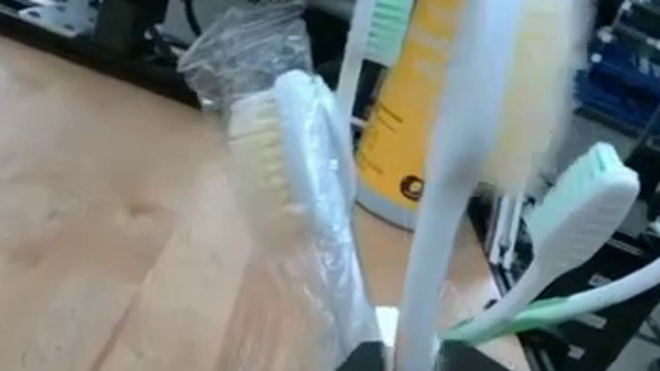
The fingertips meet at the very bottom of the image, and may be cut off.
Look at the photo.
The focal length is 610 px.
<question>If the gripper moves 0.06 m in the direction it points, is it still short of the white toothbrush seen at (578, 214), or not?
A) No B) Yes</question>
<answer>A</answer>
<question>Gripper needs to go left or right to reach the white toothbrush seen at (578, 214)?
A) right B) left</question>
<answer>A</answer>
